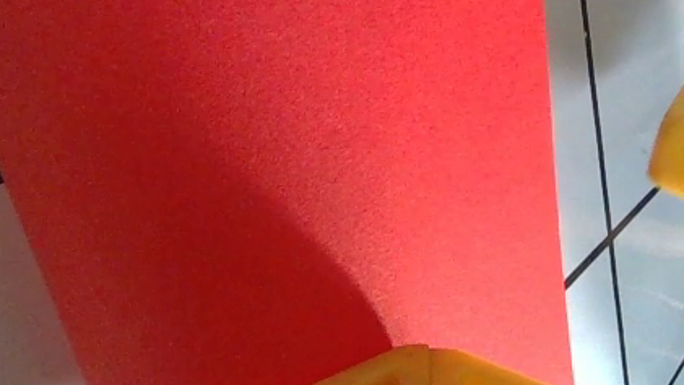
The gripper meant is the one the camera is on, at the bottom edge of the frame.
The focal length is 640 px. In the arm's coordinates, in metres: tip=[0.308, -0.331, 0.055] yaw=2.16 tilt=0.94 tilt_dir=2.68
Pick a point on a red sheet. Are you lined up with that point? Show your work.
Red sheet: at (272, 47)
Spot straight below the gripper: (250, 323)
Offset right in the image: about 0.005 m
Offset up in the image: about 0.052 m
Image right, in the arm's axes = (cos(yaw), sin(yaw)) = (cos(2.16), sin(2.16)) = (-0.556, 0.831)
Image up, in the arm's axes = (-sin(yaw), cos(yaw)) = (-0.831, -0.556)
Move = offset right * image right + offset up * image up = 0.005 * (-0.556, 0.831) + 0.052 * (-0.831, -0.556) = (-0.046, -0.025) m
New position = tip + move = (0.308, -0.331) + (-0.046, -0.025) = (0.262, -0.356) m
Distance to move = sqrt((-0.046)^2 + (-0.025)^2) = 0.052 m
Lined up (within 0.02 m)? 0.052 >= 0.02, so no
